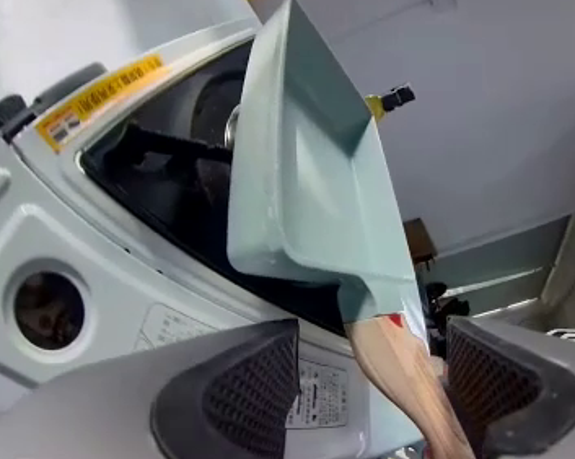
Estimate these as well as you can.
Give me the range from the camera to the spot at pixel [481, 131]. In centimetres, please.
approx. 100.1 cm
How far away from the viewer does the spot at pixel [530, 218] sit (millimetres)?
approx. 1429 mm
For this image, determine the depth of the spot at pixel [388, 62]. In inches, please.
approx. 35.0 in
